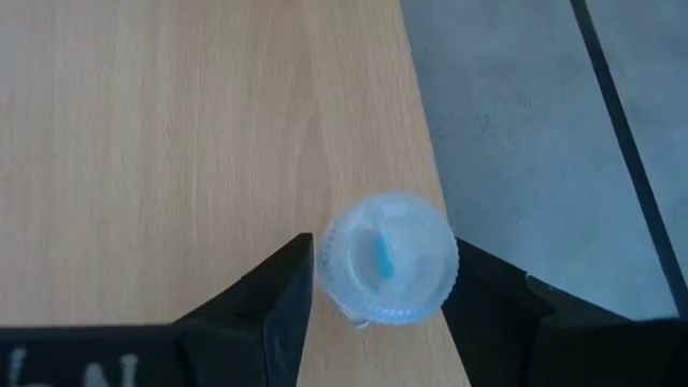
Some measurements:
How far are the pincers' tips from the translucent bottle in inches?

1.1 inches

